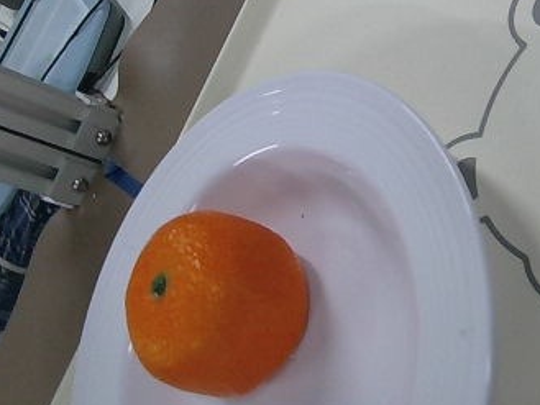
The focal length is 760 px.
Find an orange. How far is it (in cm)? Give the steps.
Position in the image: (217, 287)
Endpoints: (128, 286), (306, 322)
Span in the image = sqrt((306 - 128)^2 + (322 - 286)^2) = 182 px
Real span ≈ 6.4 cm
Depth = focal length * real span / span in the image = 760 * 6.4 / 182 = 26.7 cm
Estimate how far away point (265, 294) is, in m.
0.26
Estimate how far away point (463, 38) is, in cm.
29.4
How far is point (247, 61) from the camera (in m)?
0.40
